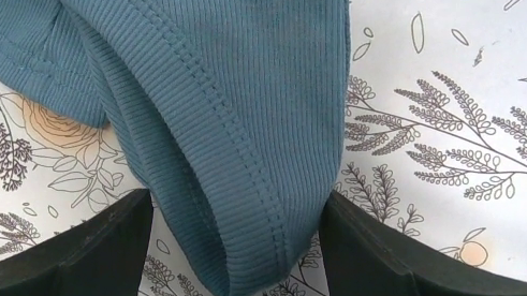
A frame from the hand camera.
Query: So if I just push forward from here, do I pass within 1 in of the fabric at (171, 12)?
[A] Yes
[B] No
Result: [B]
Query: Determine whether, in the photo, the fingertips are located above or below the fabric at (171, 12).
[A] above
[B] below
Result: [B]
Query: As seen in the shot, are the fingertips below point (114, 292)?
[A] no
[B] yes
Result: [A]
